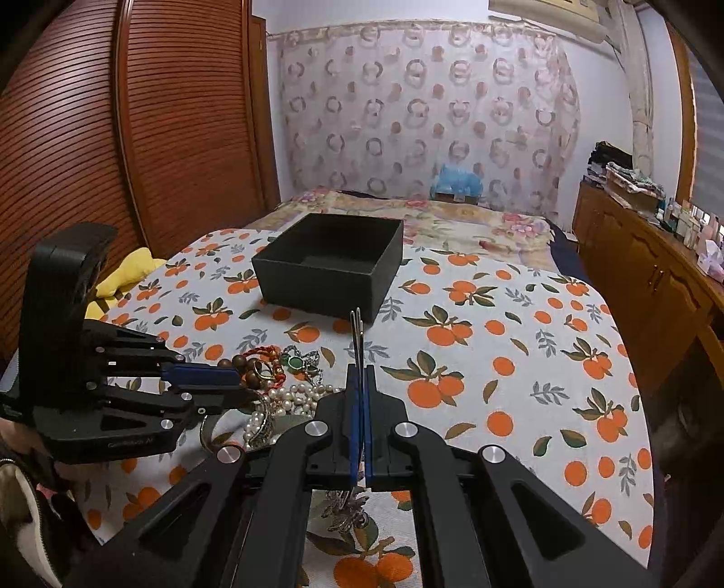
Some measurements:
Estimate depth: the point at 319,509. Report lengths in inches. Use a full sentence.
From the lens, the point at 319,509 is about 5.4 inches away.
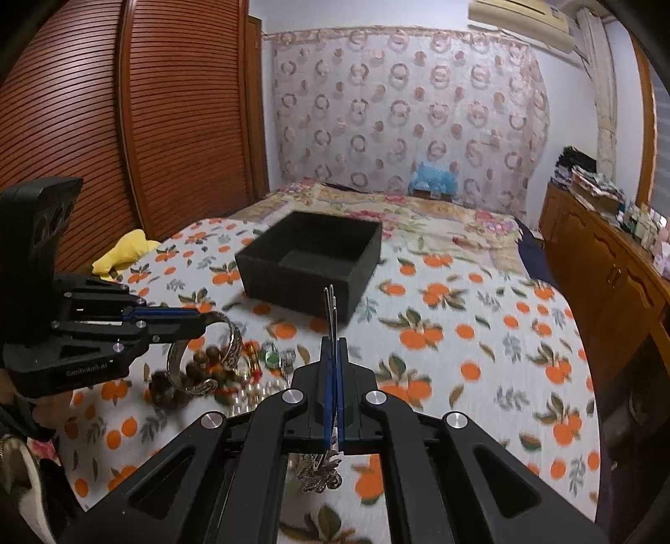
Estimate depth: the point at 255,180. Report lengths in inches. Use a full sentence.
From the lens, the point at 255,180 is about 54.6 inches away.
